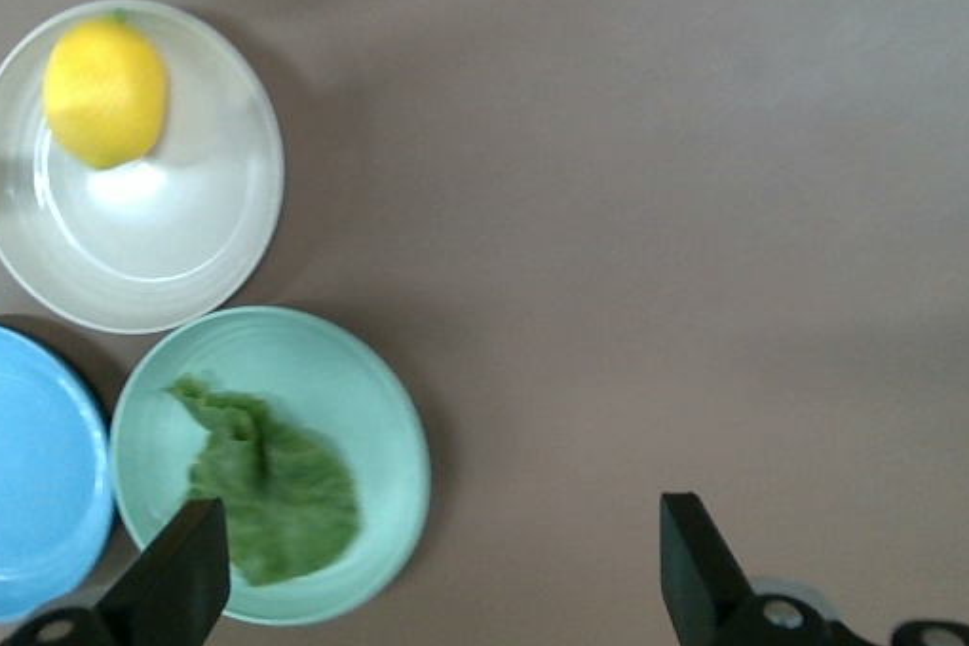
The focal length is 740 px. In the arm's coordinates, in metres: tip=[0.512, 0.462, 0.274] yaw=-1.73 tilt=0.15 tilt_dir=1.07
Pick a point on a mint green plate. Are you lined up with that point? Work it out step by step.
Mint green plate: pixel (289, 358)
Where the gripper would land: (537, 309)
Gap right in the picture ≈ -0.150 m
Gap up in the picture ≈ -0.030 m
Picture right, in the arm's axes = (cos(yaw), sin(yaw)) = (cos(-1.73), sin(-1.73)) = (-0.159, -0.987)
Picture up, in the arm's axes = (-sin(yaw), cos(yaw)) = (0.987, -0.159)
Move = gap right × picture right + gap up × picture up = -0.150 × (-0.159, -0.987) + (-0.030) × (0.987, -0.159) = (-0.006, 0.153) m
Target = tip + move = (0.512, 0.462) + (-0.006, 0.153) = (0.506, 0.615) m
Distance to move = √((-0.006)² + 0.153²) = 0.153 m
Lined up (within 0.02 m)? 0.153 ≥ 0.02, so no
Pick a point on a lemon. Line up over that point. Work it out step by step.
Lemon: pixel (103, 82)
Where the gripper would land: (537, 309)
Gap right in the picture ≈ -0.226 m
Gap up in the picture ≈ 0.130 m
Picture right, in the arm's axes = (cos(yaw), sin(yaw)) = (cos(-1.73), sin(-1.73)) = (-0.159, -0.987)
Picture up, in the arm's axes = (-sin(yaw), cos(yaw)) = (0.987, -0.159)
Move = gap right × picture right + gap up × picture up = -0.226 × (-0.159, -0.987) + 0.130 × (0.987, -0.159) = (0.164, 0.202) m
Target = tip + move = (0.512, 0.462) + (0.164, 0.202) = (0.676, 0.664) m
Distance to move = √(0.164² + 0.202²) = 0.260 m
Lined up already (within 0.02 m)? 0.260 ≥ 0.02, so no
